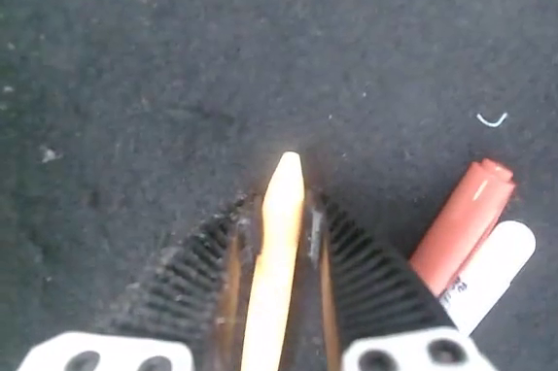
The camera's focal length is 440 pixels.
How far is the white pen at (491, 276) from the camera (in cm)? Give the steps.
Actual size ≈ 1.4 cm
Opposite edges: (470, 260), (508, 289)
Size in pixels = √((508 − 470)² + (289 − 260)²) = 48 px
Distance from the camera = focal length × actual size ÷ size in pixels = 440 × 1.4 ÷ 48 = 12.8 cm
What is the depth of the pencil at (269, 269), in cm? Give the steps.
Actual size ≈ 1.1 cm
Opposite edges: (255, 268), (293, 273)
Size in pixels = √((293 − 255)² + (273 − 268)²) = 38 px
Distance from the camera = focal length × actual size ÷ size in pixels = 440 × 1.1 ÷ 38 = 12.7 cm
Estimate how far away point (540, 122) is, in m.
0.112
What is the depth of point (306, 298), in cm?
12.9
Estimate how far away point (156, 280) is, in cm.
9.3
